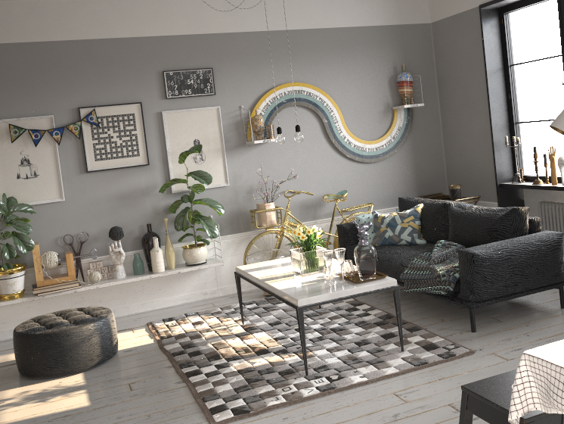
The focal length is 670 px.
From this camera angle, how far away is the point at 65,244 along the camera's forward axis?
20.8ft

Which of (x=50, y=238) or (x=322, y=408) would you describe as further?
(x=50, y=238)

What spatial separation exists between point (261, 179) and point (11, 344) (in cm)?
273

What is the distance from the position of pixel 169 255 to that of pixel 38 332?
65.7 inches

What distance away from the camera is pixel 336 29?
7.09 m

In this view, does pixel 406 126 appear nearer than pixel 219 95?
No

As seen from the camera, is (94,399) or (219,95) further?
(219,95)

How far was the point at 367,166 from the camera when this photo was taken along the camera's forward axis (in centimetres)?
733

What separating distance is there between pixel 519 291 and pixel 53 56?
178 inches

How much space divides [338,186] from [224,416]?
149 inches

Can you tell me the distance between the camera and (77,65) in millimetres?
6251

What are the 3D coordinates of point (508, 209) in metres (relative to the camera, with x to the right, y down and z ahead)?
(1.78, -0.02, 5.16)

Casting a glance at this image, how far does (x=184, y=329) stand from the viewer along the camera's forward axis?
570 cm

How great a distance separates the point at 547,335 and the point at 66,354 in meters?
3.35

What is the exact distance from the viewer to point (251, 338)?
17.1ft

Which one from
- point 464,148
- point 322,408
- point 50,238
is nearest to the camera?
point 322,408

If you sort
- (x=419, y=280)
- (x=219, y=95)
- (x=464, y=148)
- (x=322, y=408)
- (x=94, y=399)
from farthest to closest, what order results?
(x=464, y=148), (x=219, y=95), (x=419, y=280), (x=94, y=399), (x=322, y=408)

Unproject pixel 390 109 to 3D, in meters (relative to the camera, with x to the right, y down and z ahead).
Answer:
(1.21, -1.15, 7.38)

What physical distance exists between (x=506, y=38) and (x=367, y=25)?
1.51 meters

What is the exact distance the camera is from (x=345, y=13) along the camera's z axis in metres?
7.11

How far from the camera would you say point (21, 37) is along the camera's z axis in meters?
6.08

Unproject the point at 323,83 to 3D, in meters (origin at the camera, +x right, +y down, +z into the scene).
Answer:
(0.44, -1.37, 7.08)

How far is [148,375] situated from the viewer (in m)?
4.76
